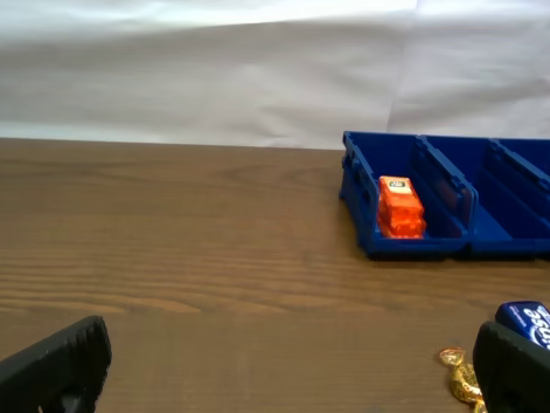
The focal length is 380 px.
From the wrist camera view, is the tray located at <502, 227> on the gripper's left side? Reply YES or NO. NO
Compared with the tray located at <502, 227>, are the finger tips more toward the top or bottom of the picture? bottom
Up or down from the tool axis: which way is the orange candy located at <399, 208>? down
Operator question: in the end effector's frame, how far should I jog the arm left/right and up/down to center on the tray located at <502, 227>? 0.243 metres to the right, 0.156 metres down
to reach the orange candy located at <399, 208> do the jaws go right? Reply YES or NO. YES
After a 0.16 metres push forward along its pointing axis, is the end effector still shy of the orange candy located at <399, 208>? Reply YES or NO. YES
